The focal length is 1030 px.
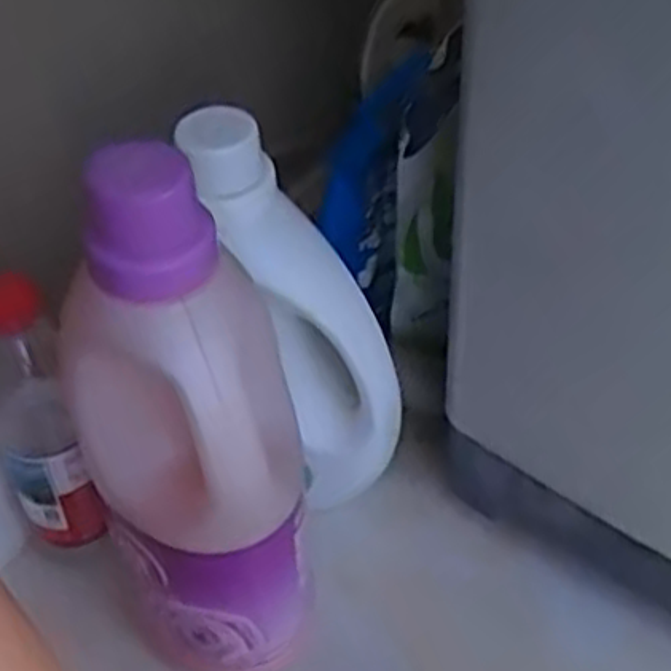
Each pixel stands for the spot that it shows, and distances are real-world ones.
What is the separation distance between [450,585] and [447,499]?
0.069 meters

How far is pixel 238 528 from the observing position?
0.513 metres

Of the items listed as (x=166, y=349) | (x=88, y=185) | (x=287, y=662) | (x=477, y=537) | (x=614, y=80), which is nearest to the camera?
(x=88, y=185)

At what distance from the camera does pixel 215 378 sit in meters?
0.483

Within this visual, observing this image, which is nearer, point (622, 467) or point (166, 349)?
point (166, 349)

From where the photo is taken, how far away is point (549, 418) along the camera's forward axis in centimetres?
63.7

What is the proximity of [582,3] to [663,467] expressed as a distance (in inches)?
11.18

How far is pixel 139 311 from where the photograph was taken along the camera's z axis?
453 mm

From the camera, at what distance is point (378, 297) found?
0.780 metres

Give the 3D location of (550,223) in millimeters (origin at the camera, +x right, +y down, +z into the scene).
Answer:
(116, -60, 563)

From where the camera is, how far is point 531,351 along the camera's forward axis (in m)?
0.608

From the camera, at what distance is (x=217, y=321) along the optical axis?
0.471 metres

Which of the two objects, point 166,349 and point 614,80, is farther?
point 614,80

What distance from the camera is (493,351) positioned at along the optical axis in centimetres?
60.7

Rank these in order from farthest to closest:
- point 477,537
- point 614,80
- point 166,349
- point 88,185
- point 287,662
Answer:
point 477,537 > point 287,662 > point 614,80 > point 166,349 > point 88,185

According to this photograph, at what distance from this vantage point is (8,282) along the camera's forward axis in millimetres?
538

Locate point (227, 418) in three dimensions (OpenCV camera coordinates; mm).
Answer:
(-52, 40, 494)

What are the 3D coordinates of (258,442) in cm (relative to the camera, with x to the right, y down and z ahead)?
(-3.7, 5.2, 50.3)

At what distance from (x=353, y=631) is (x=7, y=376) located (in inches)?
10.05

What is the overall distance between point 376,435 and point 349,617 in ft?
0.370

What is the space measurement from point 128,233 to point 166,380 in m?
0.081

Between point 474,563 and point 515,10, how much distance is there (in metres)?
0.354

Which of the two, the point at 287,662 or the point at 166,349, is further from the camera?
the point at 287,662
